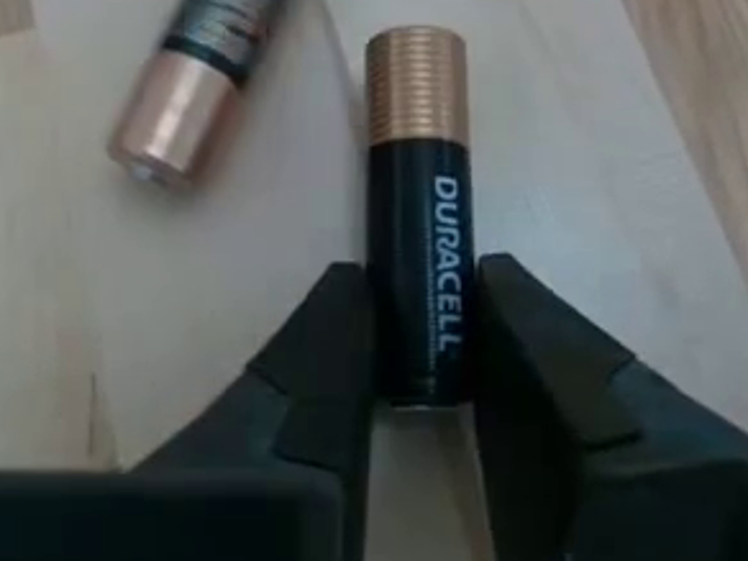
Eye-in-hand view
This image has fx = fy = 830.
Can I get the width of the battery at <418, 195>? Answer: Looks like 1.2 centimeters.
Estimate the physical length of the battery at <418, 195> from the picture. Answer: Maybe 4.4 centimeters.
